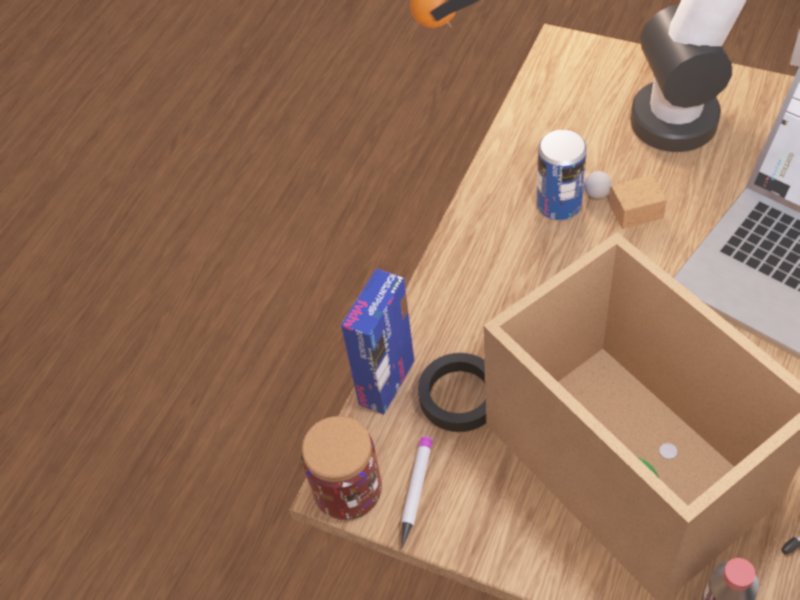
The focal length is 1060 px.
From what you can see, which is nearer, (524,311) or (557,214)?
(524,311)

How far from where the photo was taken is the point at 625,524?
1.136 m

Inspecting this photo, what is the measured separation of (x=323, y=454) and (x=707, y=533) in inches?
16.64

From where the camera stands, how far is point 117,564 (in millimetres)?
2108

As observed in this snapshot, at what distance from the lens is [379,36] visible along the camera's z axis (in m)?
2.987

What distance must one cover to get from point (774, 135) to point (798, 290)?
0.740ft

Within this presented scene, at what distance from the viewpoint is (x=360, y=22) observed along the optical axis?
303.0cm

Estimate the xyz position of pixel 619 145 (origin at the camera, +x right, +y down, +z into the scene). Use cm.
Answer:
(33.1, -23.3, 159.8)

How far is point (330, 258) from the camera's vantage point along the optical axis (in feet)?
8.287

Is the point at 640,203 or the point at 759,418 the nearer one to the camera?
the point at 759,418

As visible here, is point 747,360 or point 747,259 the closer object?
point 747,360

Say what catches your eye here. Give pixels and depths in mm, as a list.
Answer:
- jar (341,467): 1188 mm

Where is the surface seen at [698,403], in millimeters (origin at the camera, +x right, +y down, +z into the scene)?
(354, 123, 1256)

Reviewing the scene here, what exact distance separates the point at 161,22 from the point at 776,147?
2125mm

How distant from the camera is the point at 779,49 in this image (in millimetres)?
2824

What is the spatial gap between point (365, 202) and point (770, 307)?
4.533 feet

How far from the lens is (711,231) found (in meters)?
1.472

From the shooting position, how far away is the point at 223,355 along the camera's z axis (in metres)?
2.385
